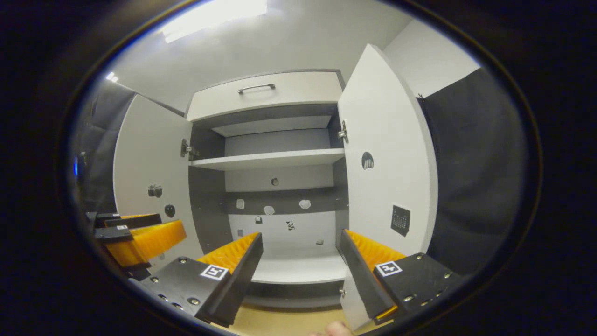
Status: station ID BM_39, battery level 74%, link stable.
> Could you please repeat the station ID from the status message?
BM_39
> How far into the scene is the closed drawer at x=266, y=93, counting from the camera?
21.3 cm or so.
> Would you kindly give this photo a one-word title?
Cabinet
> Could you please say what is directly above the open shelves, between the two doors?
A drawer with a handle
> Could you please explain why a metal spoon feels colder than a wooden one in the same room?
Metal conducts heat away from your hand faster than wood does.
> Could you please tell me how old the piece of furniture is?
Can't tell from the photo
